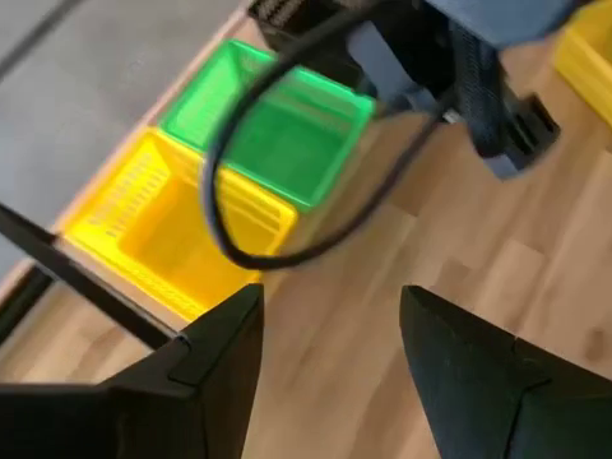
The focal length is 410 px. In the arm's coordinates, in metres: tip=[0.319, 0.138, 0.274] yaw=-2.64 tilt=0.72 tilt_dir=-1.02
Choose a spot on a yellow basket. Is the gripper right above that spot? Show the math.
Yellow basket: at (166, 230)
Where the gripper would land: (328, 366)
Gap right in the image ≈ -0.149 m
Gap up in the image ≈ 0.118 m
Image right, in the arm's axes = (cos(yaw), sin(yaw)) = (cos(-2.64), sin(-2.64)) = (-0.877, -0.481)
Image up, in the arm's axes = (-sin(yaw), cos(yaw)) = (0.481, -0.877)
Move = gap right × image right + gap up × image up = -0.149 × (-0.877, -0.481) + 0.118 × (0.481, -0.877) = (0.187, -0.032) m
New position = tip + move = (0.319, 0.138) + (0.187, -0.032) = (0.506, 0.106) m
Distance to move = √(0.187² + (-0.032)²) = 0.190 m
Lined up (within 0.02 m)? 0.190 ≥ 0.02, so no
